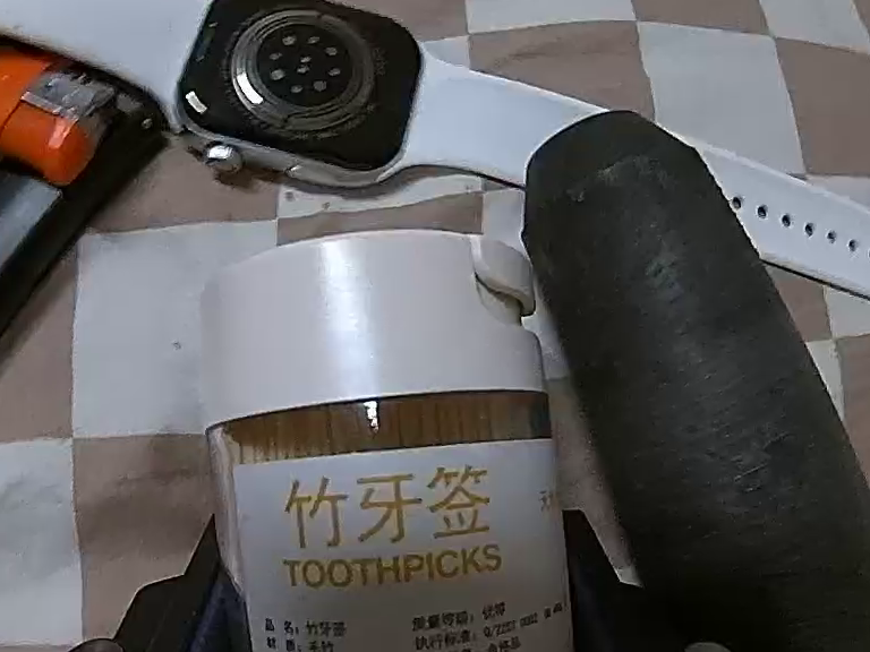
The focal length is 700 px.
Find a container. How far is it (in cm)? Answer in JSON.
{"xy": [381, 446], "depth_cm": 8.2}
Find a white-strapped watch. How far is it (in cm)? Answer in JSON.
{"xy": [211, 52], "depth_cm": 12.5}
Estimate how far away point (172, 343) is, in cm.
12.2
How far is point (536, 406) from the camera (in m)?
0.093
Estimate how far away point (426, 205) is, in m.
0.134
